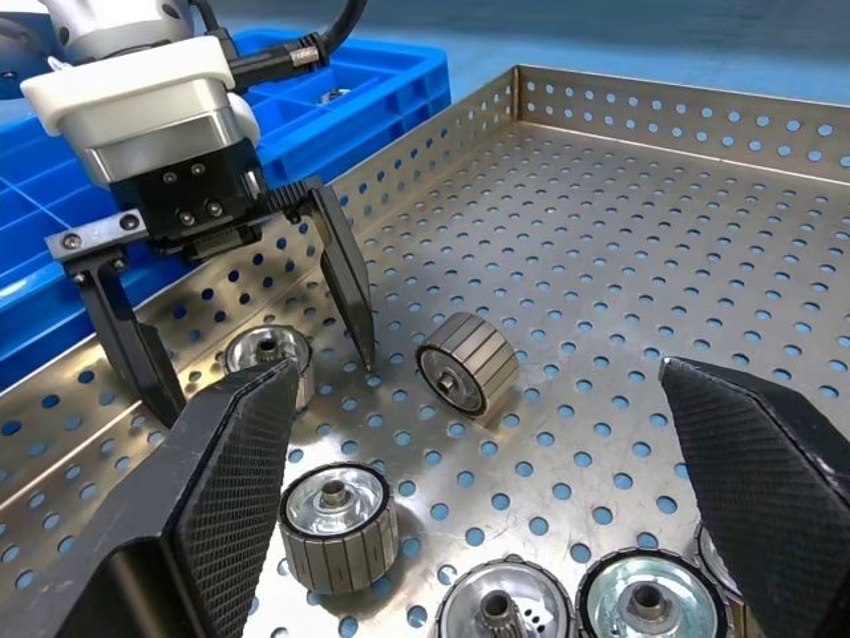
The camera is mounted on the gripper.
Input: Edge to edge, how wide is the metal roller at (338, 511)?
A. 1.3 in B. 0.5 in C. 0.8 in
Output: A
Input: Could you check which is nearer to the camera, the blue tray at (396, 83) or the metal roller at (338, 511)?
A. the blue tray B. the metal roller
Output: B
